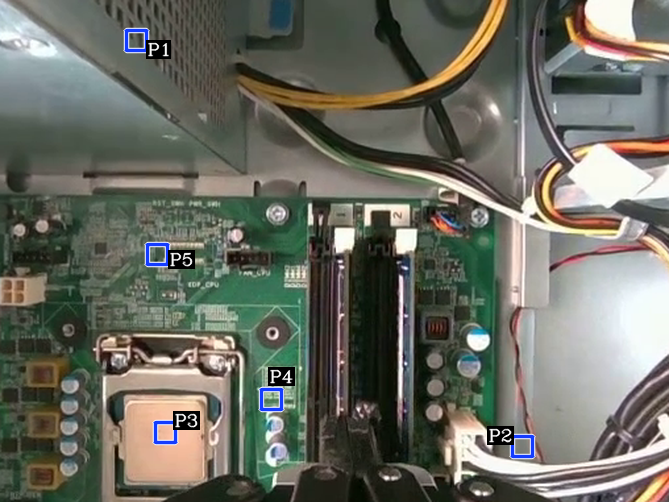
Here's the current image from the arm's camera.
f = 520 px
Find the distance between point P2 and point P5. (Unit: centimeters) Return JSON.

{"result_cm": 15.2}

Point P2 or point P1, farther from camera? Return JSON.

{"result": "point P2"}

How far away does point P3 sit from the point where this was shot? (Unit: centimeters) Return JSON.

{"result_cm": 18.4}

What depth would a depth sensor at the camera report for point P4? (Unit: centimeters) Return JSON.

{"result_cm": 18.9}

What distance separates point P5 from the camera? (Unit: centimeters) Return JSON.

{"result_cm": 18.8}

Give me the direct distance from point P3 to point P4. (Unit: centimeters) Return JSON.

{"result_cm": 3.9}

